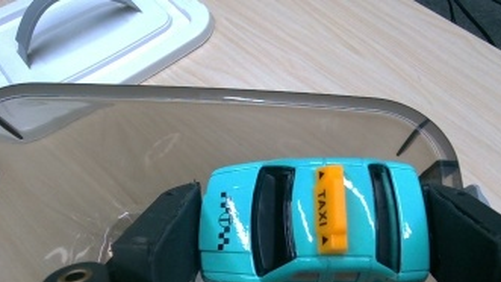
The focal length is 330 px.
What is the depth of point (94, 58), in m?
0.33
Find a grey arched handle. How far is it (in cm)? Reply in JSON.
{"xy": [21, 38], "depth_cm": 31.2}
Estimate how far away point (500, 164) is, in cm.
30.0
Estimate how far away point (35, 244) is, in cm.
25.7
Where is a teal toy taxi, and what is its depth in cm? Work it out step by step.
Pixel: (315, 223)
Edge pixels: (200, 231), (425, 228)
Size in the image = sqrt((425 - 200)^2 + (231 - 228)^2) = 225 px
Real size ≈ 5.8 cm
Depth = focal length * real size / size in the image = 330 * 5.8 / 225 = 8.5 cm
